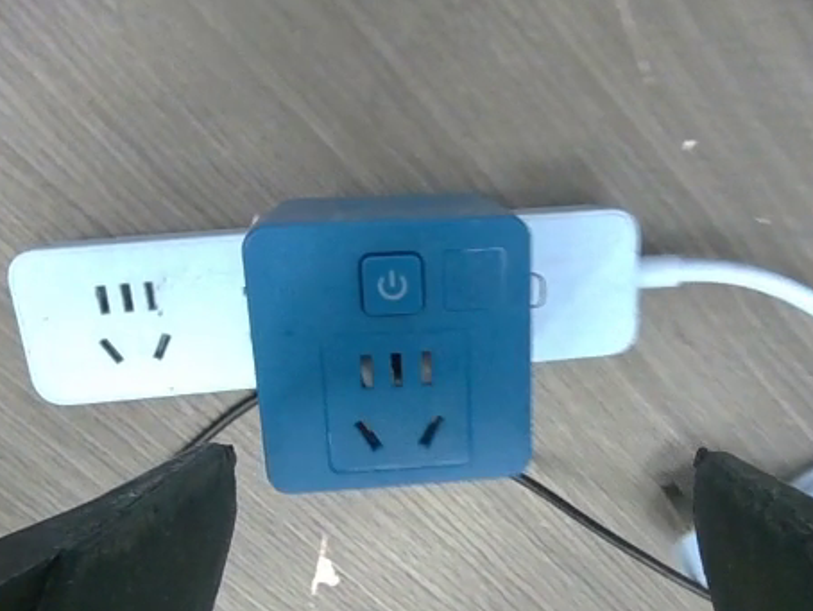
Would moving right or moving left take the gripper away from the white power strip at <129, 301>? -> right
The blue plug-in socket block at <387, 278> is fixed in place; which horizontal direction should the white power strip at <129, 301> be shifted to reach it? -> right
